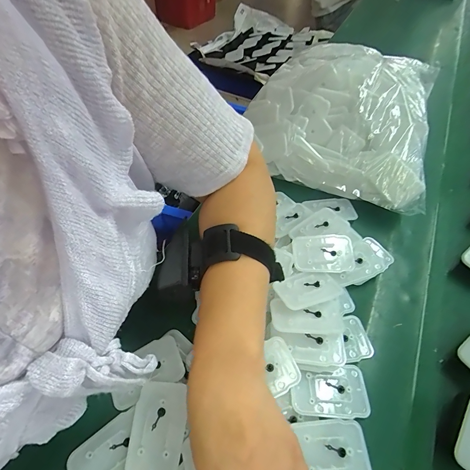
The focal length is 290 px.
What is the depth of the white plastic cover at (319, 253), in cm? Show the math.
Edges: (292, 255), (353, 252)
True size: about 6.9 cm
Size in the image = sqrt((353 - 292)^2 + (255 - 252)^2) = 61 px
Distance = focal length * true size / size in the image = 290 * 6.9 / 61 = 32.8 cm
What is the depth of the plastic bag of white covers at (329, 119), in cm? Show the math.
Edges: (243, 115), (426, 115)
True size: about 28.1 cm
Size in the image = 426 - 243 = 183 px
Distance = focal length * true size / size in the image = 290 * 28.1 / 183 = 44.5 cm
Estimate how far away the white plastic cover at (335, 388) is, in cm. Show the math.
Edges: (290, 391), (366, 391)
True size: about 6.9 cm
Size in the image = 366 - 290 = 76 px
Distance = focal length * true size / size in the image = 290 * 6.9 / 76 = 26.3 cm
